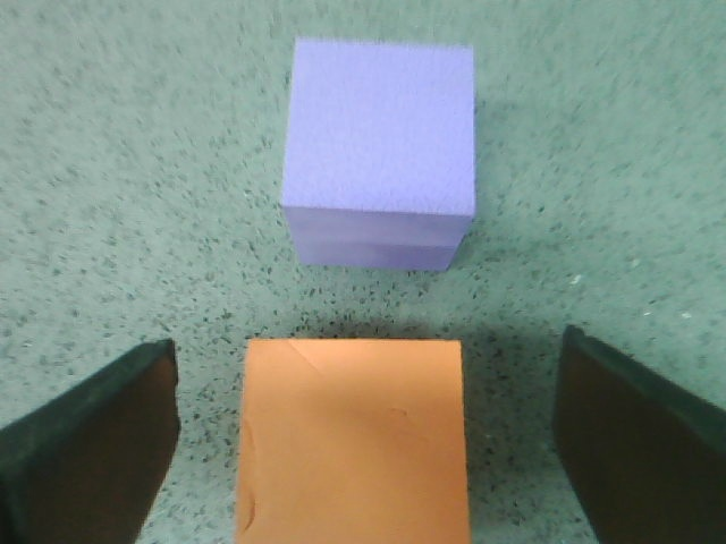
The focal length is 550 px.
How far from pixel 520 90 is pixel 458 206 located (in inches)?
4.38

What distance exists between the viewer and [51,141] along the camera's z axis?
9.69 inches

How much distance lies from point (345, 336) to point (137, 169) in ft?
0.380

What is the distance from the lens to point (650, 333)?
0.222m

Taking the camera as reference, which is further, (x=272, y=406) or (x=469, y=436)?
(x=469, y=436)

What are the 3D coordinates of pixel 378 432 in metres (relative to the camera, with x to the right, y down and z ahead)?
(0.004, 0.051, 0.153)

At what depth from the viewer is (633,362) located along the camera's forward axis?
0.087 m

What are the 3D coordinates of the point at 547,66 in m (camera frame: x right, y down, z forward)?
(0.085, -0.084, 0.261)

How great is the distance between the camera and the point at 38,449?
0.211 feet

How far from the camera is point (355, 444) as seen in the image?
0.497 ft

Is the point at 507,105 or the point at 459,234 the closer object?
the point at 459,234

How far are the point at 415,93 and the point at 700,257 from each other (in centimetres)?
14.3

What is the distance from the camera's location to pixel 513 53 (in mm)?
262

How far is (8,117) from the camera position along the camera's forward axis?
0.250 m

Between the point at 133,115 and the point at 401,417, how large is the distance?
183 millimetres

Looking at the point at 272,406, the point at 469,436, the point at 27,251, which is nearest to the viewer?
the point at 272,406

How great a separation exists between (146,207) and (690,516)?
21.9 centimetres

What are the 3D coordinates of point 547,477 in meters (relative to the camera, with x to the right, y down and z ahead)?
(0.067, 0.084, 0.205)

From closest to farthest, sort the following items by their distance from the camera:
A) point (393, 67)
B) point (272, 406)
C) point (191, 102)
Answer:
point (272, 406)
point (393, 67)
point (191, 102)

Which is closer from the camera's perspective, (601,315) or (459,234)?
(459,234)

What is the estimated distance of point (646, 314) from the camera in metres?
0.225

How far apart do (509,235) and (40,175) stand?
0.202 meters

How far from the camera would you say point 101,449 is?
0.076 meters
